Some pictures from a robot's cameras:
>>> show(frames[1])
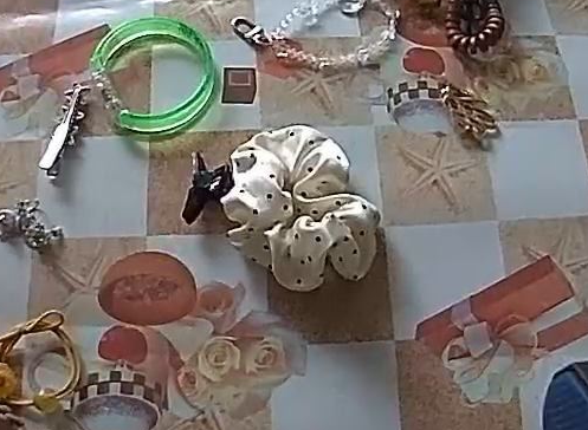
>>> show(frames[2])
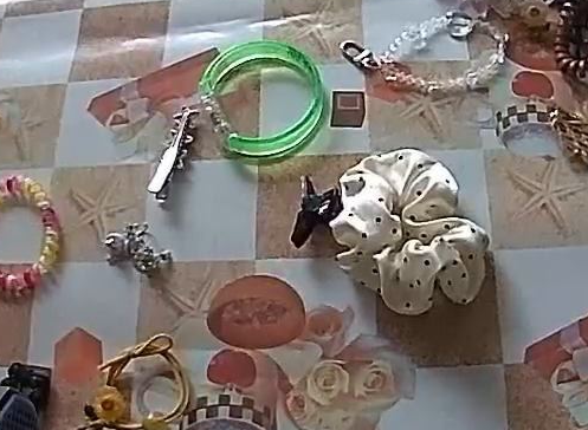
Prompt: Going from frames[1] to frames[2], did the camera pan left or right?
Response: left

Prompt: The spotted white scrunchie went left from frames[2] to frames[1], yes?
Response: yes

